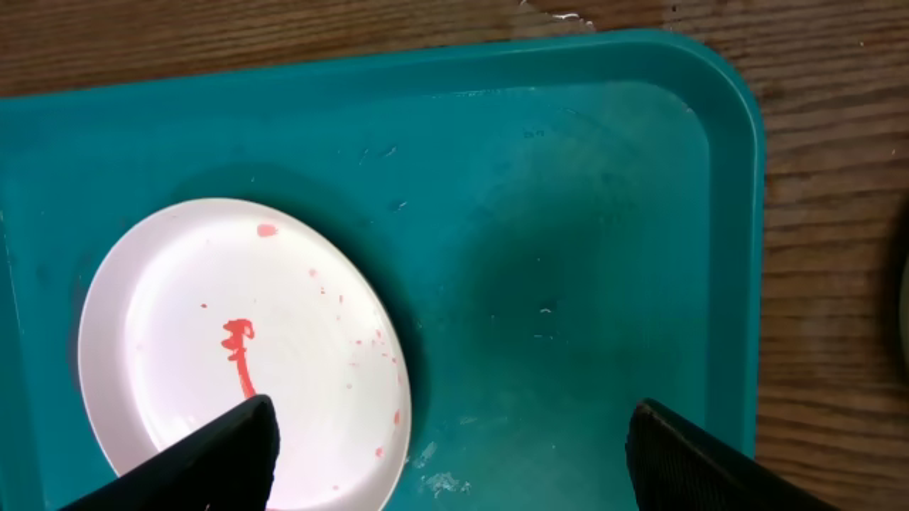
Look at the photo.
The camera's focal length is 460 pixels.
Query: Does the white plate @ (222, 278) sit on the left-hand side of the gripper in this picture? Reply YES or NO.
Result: YES
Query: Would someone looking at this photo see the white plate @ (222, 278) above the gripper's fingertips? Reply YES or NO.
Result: YES
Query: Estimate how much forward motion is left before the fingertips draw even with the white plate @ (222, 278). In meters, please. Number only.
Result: 0.138
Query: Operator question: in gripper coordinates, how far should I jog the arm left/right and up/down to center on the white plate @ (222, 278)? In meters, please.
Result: left 0.119; down 0.040
